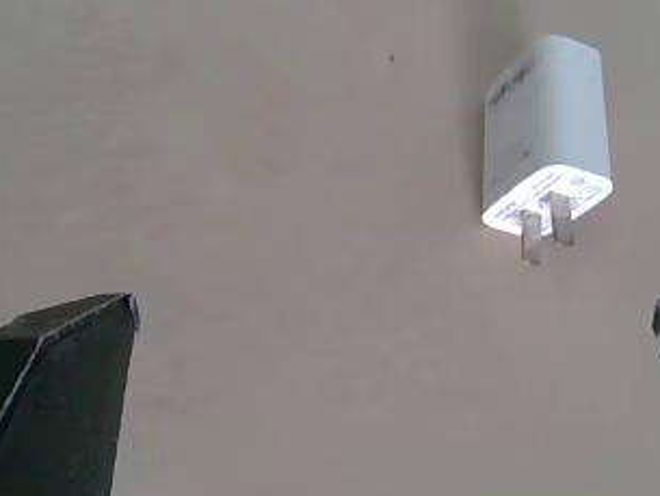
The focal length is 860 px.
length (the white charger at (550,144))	63mm
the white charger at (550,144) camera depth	238mm
